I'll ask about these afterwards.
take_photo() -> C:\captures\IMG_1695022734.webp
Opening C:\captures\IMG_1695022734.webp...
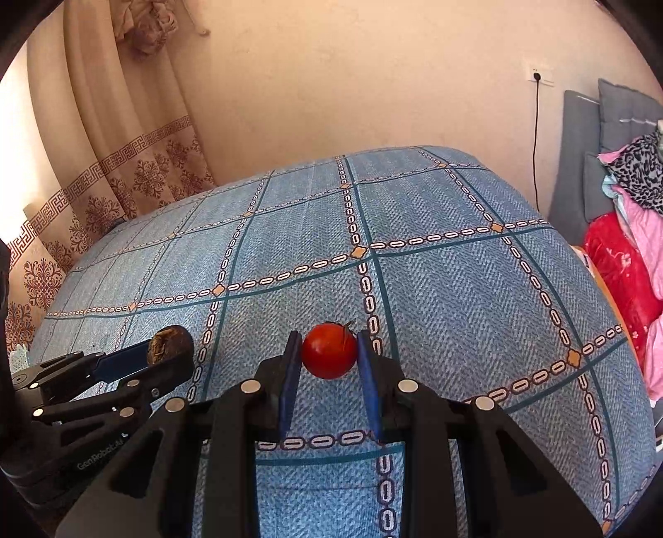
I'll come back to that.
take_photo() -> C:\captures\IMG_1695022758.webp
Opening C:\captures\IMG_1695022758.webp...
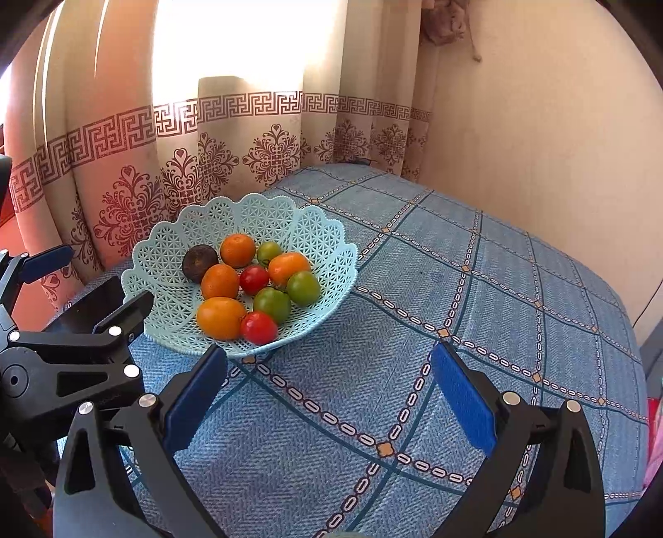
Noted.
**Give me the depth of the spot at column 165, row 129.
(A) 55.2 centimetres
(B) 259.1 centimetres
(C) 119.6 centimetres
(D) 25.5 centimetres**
D

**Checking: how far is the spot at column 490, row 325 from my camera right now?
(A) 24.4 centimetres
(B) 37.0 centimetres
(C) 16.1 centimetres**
A

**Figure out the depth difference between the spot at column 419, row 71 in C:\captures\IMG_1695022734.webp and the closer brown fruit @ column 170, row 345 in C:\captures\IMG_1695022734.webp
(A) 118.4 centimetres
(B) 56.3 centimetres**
B

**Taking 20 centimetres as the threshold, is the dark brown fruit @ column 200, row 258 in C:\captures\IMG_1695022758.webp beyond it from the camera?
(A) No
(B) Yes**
B

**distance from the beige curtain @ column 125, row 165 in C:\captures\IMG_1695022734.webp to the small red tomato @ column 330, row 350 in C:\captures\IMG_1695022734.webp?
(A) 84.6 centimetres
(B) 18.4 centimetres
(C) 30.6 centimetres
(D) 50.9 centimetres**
A

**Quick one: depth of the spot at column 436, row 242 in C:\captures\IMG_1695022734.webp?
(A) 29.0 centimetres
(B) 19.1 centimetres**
B

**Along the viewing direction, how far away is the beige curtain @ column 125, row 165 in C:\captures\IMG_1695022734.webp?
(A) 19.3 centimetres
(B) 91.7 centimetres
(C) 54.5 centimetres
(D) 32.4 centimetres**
C

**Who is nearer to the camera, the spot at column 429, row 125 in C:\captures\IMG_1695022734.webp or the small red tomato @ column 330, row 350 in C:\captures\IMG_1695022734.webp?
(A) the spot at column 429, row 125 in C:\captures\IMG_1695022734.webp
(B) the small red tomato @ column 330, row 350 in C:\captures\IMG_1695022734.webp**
B

